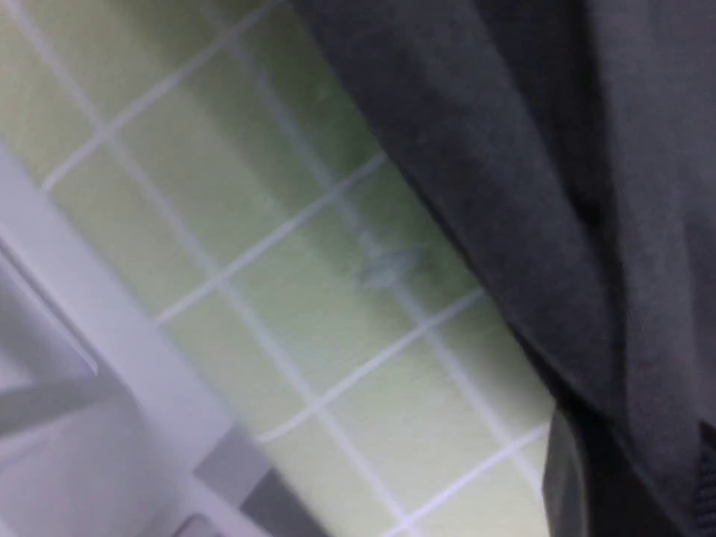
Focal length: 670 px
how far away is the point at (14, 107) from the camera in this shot 18.5 cm
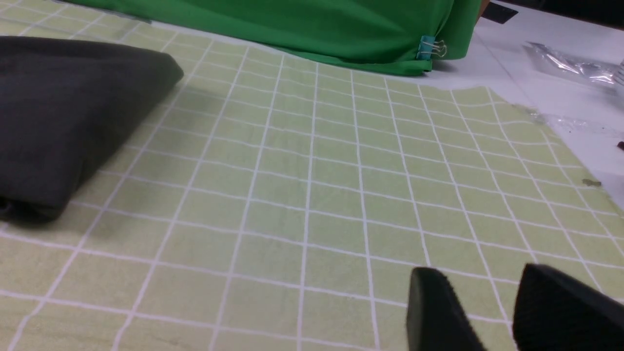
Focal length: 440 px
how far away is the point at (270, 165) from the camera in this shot 39.7 cm
